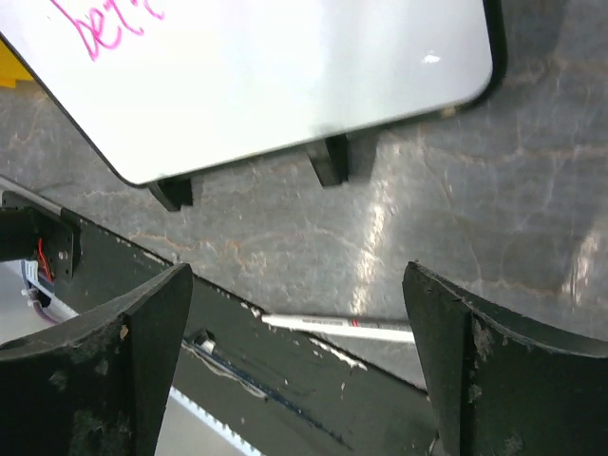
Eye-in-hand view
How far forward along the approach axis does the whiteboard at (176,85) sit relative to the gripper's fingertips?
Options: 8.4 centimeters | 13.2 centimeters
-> 13.2 centimeters
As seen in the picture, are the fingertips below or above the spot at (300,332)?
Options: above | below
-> above
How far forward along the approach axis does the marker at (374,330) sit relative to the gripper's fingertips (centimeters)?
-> 1.7 centimeters
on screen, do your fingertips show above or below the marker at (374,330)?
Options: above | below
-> above
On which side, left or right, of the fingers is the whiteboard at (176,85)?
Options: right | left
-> left
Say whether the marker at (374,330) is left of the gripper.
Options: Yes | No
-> No
